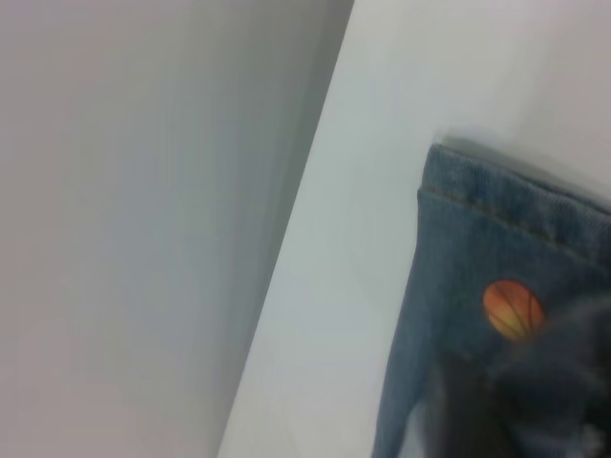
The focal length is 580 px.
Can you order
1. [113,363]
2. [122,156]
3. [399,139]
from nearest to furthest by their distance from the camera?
[399,139]
[122,156]
[113,363]

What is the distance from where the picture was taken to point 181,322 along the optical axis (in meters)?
0.500

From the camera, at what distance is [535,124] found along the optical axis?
0.217 meters

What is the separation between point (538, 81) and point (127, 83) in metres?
0.235

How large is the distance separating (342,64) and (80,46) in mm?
146

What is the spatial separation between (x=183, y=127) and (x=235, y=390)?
0.330 meters

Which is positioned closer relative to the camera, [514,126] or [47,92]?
[514,126]

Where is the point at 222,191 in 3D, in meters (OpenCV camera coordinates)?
(-0.057, -0.032, 0.430)

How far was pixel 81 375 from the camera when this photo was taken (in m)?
0.480

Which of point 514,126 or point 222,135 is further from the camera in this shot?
point 222,135

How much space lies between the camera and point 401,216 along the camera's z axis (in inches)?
11.60

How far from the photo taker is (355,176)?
1.039 feet

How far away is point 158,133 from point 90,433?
317mm

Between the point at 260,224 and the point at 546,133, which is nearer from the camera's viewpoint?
the point at 546,133

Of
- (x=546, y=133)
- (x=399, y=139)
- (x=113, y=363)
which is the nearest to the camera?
(x=546, y=133)

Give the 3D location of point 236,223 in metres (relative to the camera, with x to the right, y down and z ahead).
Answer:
(-0.051, -0.008, 0.460)

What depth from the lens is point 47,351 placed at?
0.450 metres

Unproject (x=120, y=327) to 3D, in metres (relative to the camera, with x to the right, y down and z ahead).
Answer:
(-0.145, 0.076, 0.471)

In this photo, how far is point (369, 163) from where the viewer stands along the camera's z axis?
30.4 centimetres

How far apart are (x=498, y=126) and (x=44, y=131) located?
0.831ft

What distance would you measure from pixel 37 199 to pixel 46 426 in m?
0.235

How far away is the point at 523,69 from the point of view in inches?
8.40

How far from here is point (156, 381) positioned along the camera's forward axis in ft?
1.761
